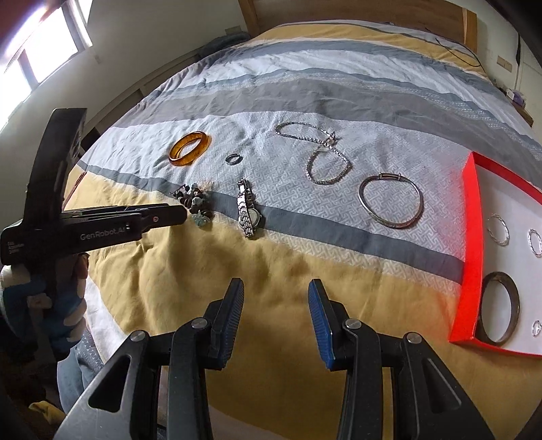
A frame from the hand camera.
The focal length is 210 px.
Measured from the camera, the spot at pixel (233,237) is 20.0 centimeters away.
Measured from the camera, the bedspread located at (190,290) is 17.5 centimeters away.
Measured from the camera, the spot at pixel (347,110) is 27.7 centimeters away.
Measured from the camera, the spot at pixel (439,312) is 12.3 centimeters away.
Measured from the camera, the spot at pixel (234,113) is 34.4 centimeters away.
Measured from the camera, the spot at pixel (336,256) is 17.2 centimeters away.
